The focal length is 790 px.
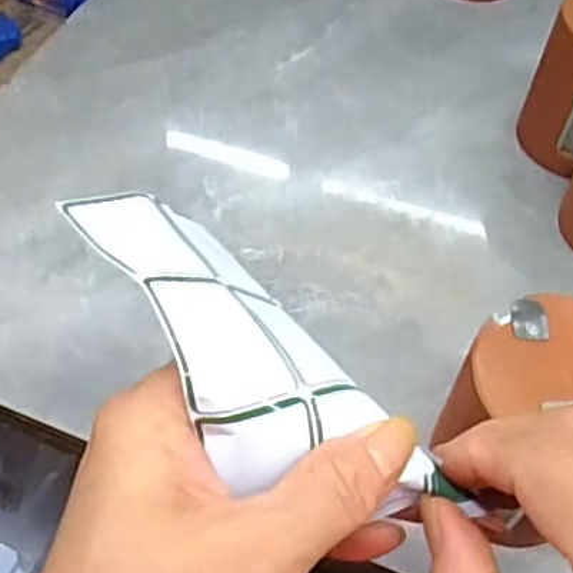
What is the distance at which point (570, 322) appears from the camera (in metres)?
0.334

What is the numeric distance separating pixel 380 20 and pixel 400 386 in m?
0.308

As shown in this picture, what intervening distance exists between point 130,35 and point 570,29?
1.009 feet

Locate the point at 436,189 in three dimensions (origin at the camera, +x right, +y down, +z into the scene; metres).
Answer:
(0.097, -0.063, 0.507)

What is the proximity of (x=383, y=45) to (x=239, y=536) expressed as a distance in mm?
466

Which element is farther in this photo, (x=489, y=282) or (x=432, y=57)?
(x=432, y=57)

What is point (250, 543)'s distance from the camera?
0.624ft

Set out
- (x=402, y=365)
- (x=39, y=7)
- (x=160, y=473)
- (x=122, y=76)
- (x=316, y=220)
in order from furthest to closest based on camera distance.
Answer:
(x=39, y=7) > (x=122, y=76) > (x=316, y=220) > (x=402, y=365) > (x=160, y=473)

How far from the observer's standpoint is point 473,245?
48.2 cm

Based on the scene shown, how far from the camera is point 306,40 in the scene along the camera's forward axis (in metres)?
0.582

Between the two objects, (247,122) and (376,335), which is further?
(247,122)

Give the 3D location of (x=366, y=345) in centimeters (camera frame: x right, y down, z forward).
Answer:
(4.5, 3.2, 44.2)

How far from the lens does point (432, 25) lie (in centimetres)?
59.9

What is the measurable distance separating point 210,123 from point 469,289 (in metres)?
0.204

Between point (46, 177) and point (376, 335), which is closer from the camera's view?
point (376, 335)

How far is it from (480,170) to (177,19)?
0.835 feet

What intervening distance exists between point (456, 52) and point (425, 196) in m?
0.148

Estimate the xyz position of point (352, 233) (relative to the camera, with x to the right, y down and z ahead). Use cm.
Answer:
(4.0, -3.2, 48.4)

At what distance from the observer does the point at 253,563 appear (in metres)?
0.187

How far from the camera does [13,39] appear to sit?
56.8 centimetres

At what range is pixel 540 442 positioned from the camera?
0.203 m

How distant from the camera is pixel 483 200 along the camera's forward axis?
1.647ft

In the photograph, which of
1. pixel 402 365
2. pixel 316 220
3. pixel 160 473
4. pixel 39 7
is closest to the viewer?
pixel 160 473
